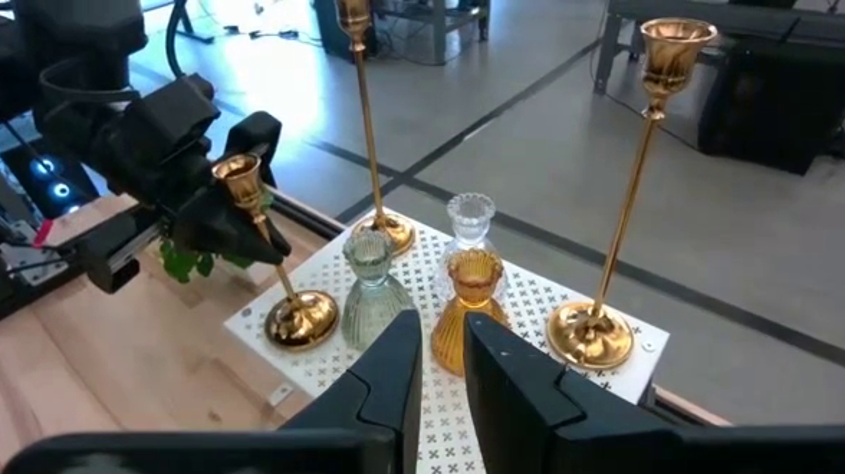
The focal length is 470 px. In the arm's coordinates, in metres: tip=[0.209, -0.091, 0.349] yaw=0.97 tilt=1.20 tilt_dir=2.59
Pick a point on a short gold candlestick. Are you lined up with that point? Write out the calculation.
Short gold candlestick: pixel (302, 321)
Where the gripper would land if it went straight down: below the image
Gap right in the image: about -0.129 m
Gap up in the image: about 0.194 m
Image right, in the arm's axes = (cos(yaw), sin(yaw)) = (cos(0.97), sin(0.97)) = (0.565, 0.825)
Image up, in the arm's axes = (-sin(yaw), cos(yaw)) = (-0.825, 0.565)
Move = gap right * image right + gap up * image up = -0.129 * (0.565, 0.825) + 0.194 * (-0.825, 0.565) = (-0.233, 0.003) m
Target = tip + move = (0.209, -0.091) + (-0.233, 0.003) = (-0.024, -0.088) m
Length of the move = sqrt((-0.233)^2 + 0.003^2) = 0.233 m
Lined up (within 0.02 m)? 0.233 >= 0.02, so no
